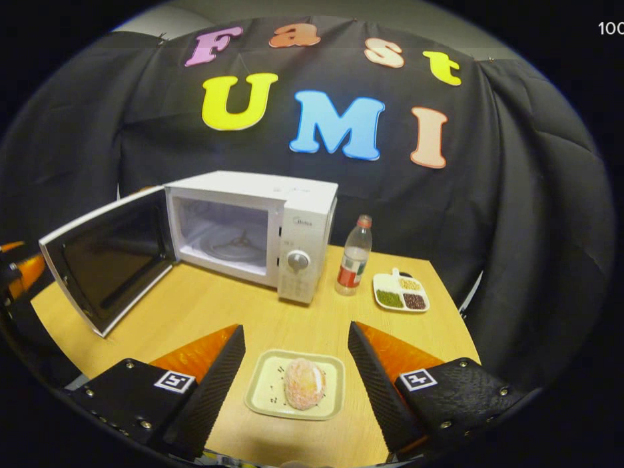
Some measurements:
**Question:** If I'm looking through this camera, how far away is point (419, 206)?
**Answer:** 79.7 cm

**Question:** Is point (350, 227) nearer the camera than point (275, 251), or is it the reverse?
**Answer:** point (275, 251)

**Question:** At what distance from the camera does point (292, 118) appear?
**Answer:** 70.2 cm

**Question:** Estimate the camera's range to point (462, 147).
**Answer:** 67.1 cm

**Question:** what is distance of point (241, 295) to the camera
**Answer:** 46.9 cm

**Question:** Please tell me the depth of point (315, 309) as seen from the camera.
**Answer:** 46.4 cm

